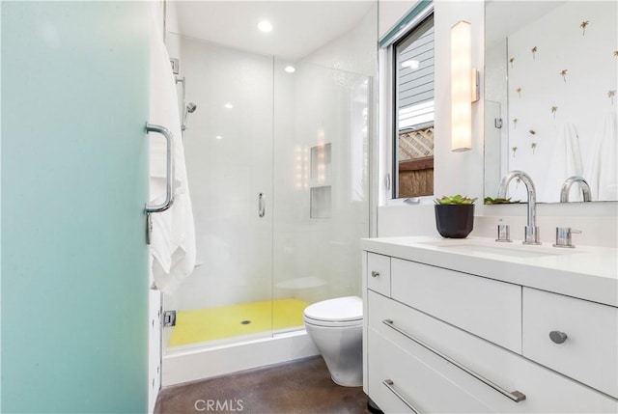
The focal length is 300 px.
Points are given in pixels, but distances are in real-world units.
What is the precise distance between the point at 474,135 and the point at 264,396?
5.77ft

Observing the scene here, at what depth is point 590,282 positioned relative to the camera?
0.59 meters

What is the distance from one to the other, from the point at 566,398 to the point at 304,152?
229 centimetres

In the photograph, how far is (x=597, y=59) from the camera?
1041 millimetres

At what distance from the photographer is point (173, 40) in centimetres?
210

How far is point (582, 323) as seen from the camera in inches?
23.8

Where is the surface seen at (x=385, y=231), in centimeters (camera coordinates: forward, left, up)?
(211, -54, -17)

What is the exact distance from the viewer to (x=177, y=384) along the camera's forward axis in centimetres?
171

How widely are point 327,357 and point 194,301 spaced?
1337 millimetres

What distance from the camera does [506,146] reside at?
4.45 ft

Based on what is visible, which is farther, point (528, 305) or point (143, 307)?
point (143, 307)

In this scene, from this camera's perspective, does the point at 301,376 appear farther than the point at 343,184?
No

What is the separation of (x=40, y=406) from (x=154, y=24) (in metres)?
1.23

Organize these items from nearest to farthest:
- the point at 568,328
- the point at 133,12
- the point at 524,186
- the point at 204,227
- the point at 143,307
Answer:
the point at 568,328 < the point at 133,12 < the point at 143,307 < the point at 524,186 < the point at 204,227

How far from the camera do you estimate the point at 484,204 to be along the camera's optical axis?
4.78 ft

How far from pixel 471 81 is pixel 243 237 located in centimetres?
199

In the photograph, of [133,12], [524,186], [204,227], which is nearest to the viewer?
[133,12]

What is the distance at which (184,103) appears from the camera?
88.5 inches

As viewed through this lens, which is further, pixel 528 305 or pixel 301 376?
pixel 301 376

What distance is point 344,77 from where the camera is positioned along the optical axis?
248 centimetres

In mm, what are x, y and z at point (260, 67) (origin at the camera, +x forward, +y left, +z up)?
(2559, 419, 1203)

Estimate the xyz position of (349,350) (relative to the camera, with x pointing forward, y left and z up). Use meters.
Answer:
(1.64, -0.22, -0.79)

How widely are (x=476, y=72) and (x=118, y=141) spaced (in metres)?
1.60
